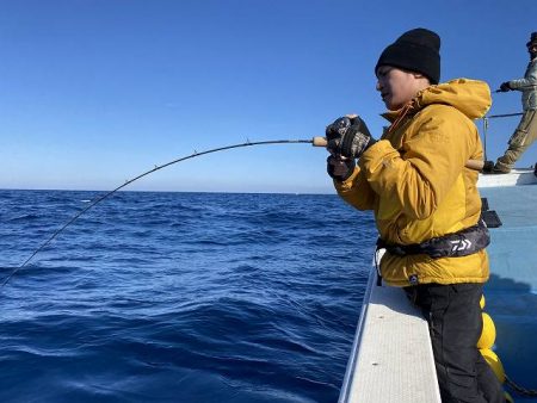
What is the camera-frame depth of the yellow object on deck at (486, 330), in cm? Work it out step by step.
Edges: (485, 312), (481, 349)
Actual size across the view ≈ 22.2 cm
Size in the image = sqrt((485 - 481)^2 + (349 - 312)^2) = 37 px
Focal length ≈ 460 px
Distance = focal length * actual size / size in the image = 460 * 22.2 / 37 = 276.0 cm
